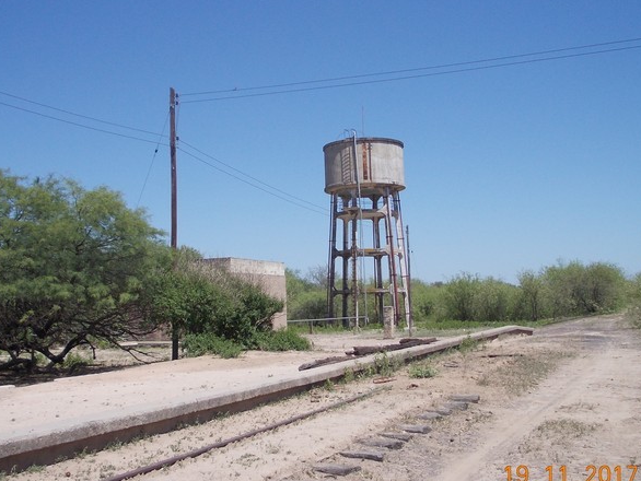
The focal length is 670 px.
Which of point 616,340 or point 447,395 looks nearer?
point 447,395

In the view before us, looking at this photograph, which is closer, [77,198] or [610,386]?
[610,386]

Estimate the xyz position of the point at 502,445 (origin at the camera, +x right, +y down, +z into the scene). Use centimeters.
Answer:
(248, 280, 913)

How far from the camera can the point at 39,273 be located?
17.9 meters

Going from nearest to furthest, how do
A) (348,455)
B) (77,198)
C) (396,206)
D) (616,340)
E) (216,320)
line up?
(348,455) → (77,198) → (216,320) → (616,340) → (396,206)

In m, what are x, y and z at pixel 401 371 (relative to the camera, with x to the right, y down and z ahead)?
(2.17, 3.49, 17.84)

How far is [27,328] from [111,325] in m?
2.65

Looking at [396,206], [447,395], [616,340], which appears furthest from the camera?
[396,206]

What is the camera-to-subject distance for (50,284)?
1748 cm

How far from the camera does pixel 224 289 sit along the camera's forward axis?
2507cm

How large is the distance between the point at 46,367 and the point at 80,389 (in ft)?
20.3

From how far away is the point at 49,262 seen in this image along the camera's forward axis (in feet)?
59.2

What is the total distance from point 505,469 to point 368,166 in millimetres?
32895

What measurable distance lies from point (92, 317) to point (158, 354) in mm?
6694

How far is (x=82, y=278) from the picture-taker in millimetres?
18252

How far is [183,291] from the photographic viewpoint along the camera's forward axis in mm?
23079

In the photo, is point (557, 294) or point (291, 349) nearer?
point (291, 349)

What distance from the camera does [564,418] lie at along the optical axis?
10.9m

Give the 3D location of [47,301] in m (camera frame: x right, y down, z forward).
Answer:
(-7.68, 1.71, 18.54)

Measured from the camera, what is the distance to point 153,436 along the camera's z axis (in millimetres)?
9725

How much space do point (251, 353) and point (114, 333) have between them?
5171 mm

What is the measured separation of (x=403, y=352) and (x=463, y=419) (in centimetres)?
819

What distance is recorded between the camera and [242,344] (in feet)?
81.6
